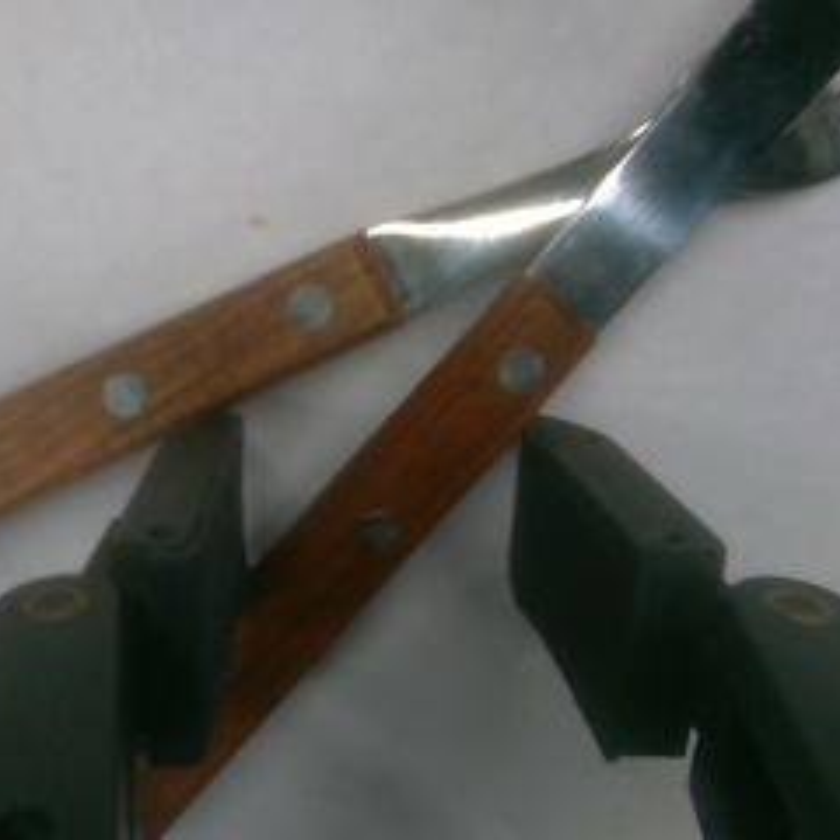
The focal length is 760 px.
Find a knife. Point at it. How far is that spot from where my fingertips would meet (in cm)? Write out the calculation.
Where the fingertips would meet: pixel (370, 464), depth ≈ 11.2 cm
Knife: pixel (792, 40), depth ≈ 9.4 cm
Ahead = object depth − fingertip depth = 9.4 − 11.2 = -1.8 cm
Right of the fingertips ≈ 5.2 cm
Down from the fingertips ≈ -5.4 cm
Distance = √(ahead² + right² + down²) = √((-1.8)² + 5.2² + (-5.4)²) = 7.7 cm
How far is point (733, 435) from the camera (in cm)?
10.7
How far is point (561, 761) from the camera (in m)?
0.112
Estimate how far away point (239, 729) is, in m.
0.092
